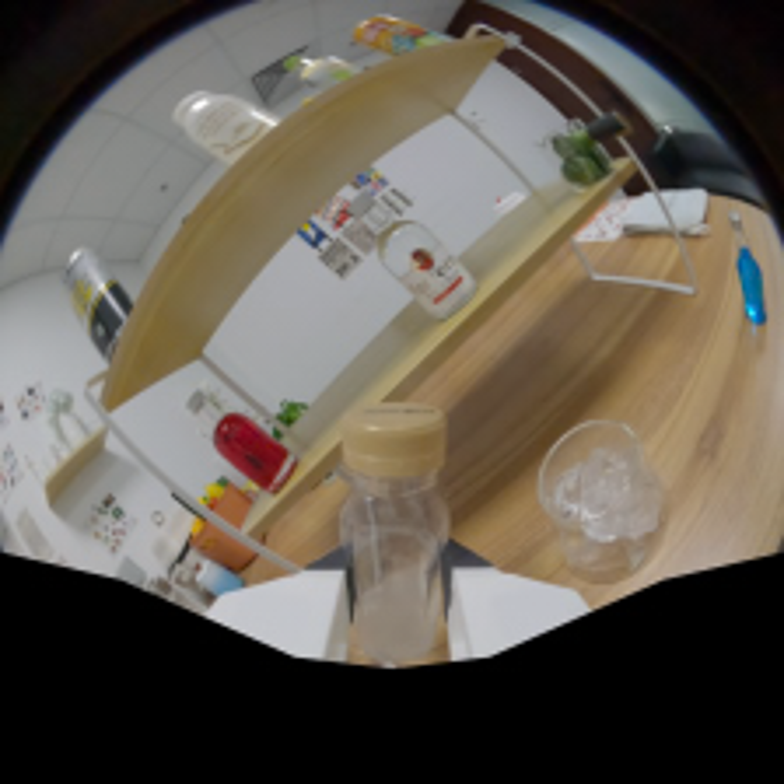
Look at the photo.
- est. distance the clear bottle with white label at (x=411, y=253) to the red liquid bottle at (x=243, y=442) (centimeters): 17.3
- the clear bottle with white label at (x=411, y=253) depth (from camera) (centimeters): 16.9
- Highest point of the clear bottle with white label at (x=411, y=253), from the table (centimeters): 22.4
